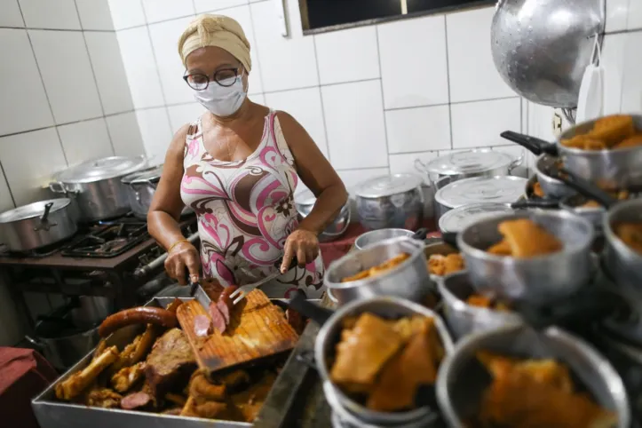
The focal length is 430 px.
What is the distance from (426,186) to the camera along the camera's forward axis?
93.6 inches

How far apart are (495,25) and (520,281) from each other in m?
1.02

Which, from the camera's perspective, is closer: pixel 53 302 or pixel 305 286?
pixel 305 286

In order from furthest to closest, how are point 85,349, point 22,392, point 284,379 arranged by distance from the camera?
point 85,349 > point 22,392 > point 284,379

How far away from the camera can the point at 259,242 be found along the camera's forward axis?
151cm

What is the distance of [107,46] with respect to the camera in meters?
2.74

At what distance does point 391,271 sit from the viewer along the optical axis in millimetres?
578

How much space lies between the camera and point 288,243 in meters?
1.25

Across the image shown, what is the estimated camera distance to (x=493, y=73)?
2.18 meters

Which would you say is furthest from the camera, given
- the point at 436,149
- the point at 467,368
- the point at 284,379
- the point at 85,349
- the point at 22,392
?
the point at 436,149

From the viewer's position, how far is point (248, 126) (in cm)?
151

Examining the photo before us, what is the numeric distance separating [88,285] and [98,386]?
1.02m

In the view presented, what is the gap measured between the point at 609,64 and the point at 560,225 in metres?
0.66

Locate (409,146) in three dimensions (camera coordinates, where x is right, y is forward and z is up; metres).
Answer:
(0.50, 2.41, 0.39)

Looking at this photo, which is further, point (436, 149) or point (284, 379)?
point (436, 149)

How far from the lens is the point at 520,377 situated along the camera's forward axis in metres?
0.39

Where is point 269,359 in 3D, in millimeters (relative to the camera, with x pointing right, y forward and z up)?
(-114, 946, -323)

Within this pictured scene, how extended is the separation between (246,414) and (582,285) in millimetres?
721

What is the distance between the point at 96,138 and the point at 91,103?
22 centimetres

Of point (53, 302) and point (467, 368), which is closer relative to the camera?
point (467, 368)

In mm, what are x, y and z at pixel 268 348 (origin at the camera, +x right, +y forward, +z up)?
(-117, 949, -300)

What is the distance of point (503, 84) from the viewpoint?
7.15 feet

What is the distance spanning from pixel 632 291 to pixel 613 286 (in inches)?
0.9
